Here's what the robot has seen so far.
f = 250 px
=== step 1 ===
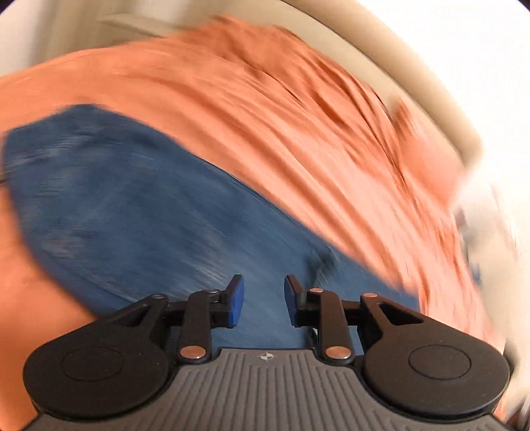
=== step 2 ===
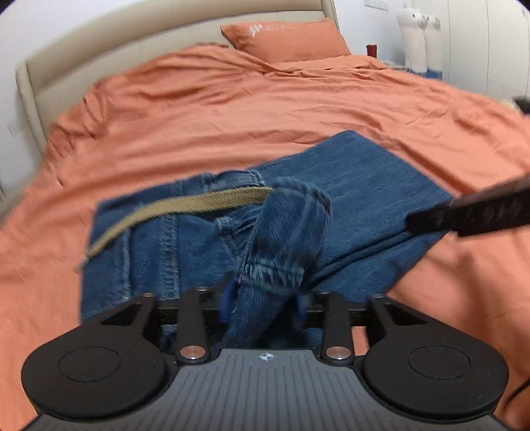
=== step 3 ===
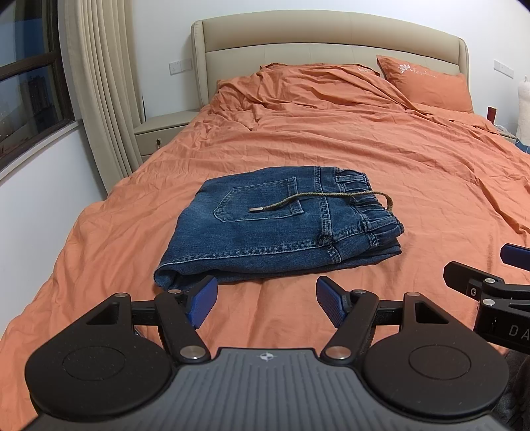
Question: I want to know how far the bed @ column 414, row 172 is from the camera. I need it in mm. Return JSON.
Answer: {"result_mm": 522}

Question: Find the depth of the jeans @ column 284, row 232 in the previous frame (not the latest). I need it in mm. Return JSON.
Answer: {"result_mm": 137}

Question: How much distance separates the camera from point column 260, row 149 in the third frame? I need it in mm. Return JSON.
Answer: {"result_mm": 606}

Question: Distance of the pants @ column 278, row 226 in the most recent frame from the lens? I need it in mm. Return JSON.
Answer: {"result_mm": 318}

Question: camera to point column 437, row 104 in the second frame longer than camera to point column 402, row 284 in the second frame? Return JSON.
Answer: {"result": true}

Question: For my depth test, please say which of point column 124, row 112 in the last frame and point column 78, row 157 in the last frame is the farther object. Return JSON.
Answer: {"result": "point column 124, row 112 in the last frame"}

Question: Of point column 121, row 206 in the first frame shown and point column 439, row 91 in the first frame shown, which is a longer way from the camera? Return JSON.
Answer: {"result": "point column 439, row 91 in the first frame shown"}

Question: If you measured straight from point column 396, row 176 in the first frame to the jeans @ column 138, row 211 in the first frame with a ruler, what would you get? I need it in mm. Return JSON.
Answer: {"result_mm": 924}

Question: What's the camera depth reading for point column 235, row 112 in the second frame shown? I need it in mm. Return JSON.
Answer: {"result_mm": 566}

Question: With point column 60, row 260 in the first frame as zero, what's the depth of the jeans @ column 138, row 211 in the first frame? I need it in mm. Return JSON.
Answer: {"result_mm": 59}

